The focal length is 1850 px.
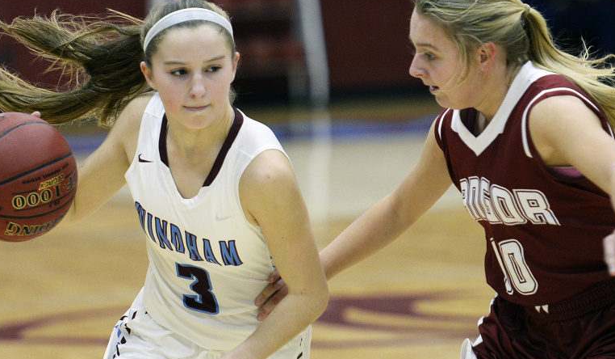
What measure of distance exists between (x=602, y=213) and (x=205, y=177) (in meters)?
1.04

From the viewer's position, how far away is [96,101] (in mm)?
5794

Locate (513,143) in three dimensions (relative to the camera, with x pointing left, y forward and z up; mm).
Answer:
(-515, 4612, 90)

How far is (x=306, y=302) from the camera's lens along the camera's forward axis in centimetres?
466

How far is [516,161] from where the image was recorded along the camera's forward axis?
181 inches

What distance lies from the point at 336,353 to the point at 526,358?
3.35 meters

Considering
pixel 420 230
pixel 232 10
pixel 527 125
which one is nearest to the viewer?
pixel 527 125

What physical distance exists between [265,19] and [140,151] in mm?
22094

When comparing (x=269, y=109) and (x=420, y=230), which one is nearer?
(x=420, y=230)

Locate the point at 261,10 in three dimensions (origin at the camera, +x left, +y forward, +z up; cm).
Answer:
(67, 2658, 242)

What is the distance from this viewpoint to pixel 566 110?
4.34 meters

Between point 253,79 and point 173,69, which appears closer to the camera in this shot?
point 173,69

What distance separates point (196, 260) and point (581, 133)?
1.21 metres

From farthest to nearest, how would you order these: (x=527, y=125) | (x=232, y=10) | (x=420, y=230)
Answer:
(x=232, y=10) → (x=420, y=230) → (x=527, y=125)

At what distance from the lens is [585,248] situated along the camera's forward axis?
4620mm

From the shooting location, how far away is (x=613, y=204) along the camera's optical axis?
3.75 metres

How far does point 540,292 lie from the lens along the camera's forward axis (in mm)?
4727

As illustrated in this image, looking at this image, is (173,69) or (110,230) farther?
(110,230)

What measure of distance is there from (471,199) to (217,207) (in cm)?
69

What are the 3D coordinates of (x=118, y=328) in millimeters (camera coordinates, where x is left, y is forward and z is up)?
(542, 5291, -426)

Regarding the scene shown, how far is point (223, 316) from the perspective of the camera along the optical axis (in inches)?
196

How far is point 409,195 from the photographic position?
547cm

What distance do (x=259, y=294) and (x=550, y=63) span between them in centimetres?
100
